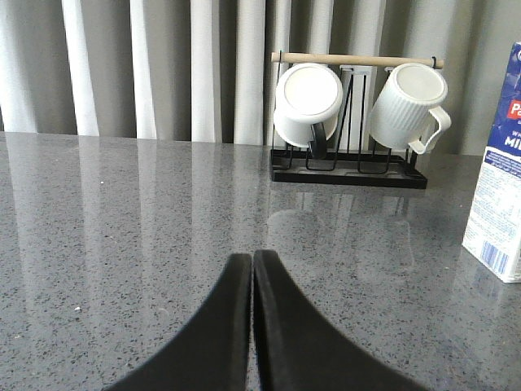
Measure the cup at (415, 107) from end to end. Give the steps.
Physical span ~ 11.3 cm
Edges: (395, 148), (434, 71)
Span in the image = sqrt((434 - 395)**2 + (148 - 71)**2) = 86 px
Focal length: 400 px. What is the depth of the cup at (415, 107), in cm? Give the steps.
Distance from the camera = focal length * physical span / span in the image = 400 * 11.3 / 86 = 52.6 cm
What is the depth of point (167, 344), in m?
0.07
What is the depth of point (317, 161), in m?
0.66
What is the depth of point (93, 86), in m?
0.75
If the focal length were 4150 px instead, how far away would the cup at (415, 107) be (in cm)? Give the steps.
Distance from the camera = focal length * physical span / span in the image = 4150 * 11.3 / 86 = 545.3 cm
